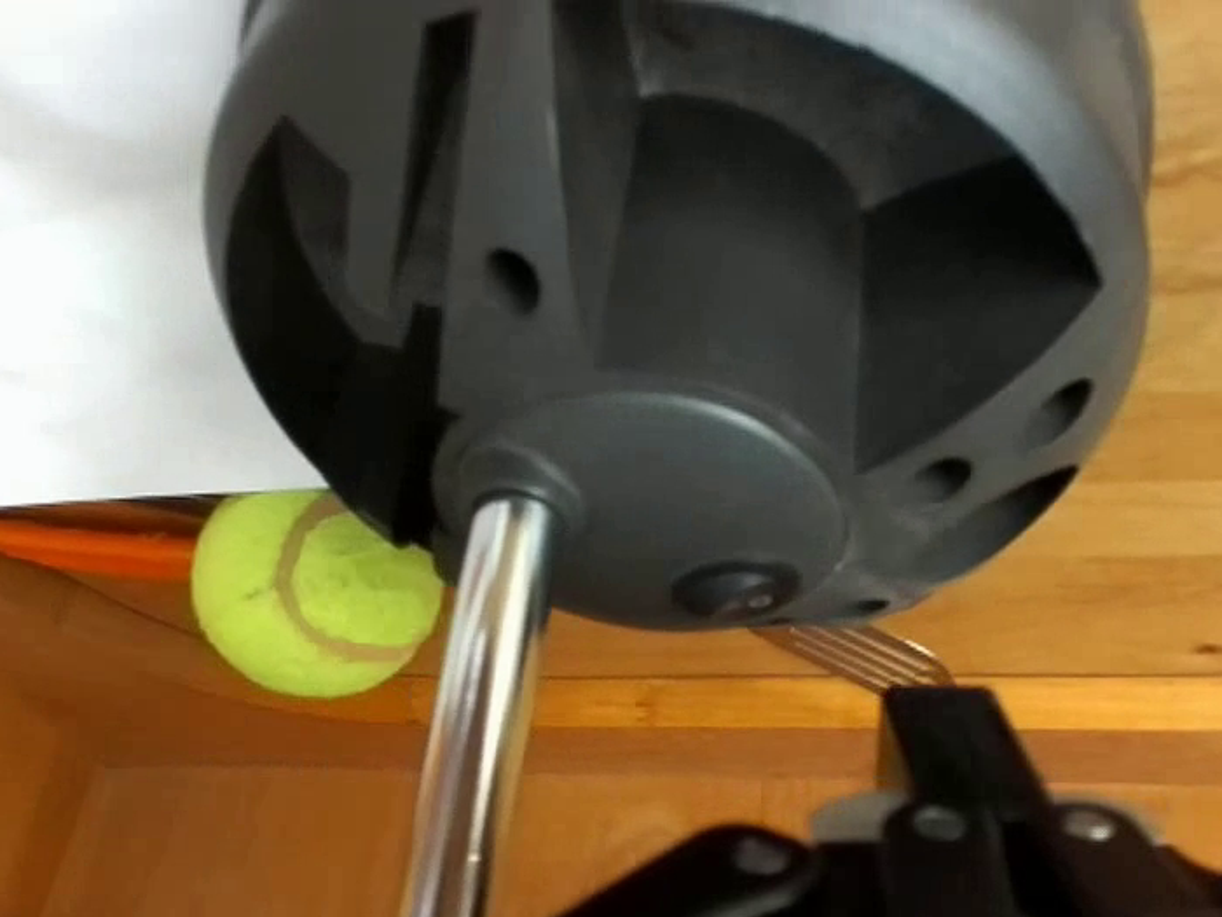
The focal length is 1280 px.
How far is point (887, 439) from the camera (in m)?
0.192
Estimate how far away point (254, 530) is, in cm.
31.5
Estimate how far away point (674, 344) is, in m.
0.172
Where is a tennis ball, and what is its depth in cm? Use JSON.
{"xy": [315, 599], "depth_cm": 31.3}
